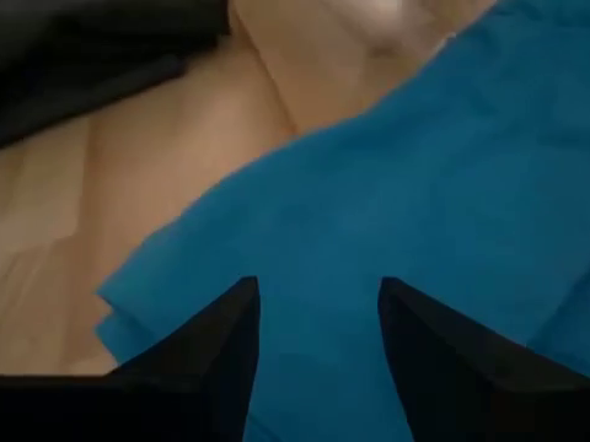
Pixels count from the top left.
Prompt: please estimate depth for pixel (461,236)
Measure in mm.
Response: 169 mm

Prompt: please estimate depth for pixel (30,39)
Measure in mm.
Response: 272 mm

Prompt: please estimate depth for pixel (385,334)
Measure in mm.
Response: 101 mm

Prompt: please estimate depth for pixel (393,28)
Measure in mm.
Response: 306 mm

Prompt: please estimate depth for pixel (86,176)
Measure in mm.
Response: 250 mm

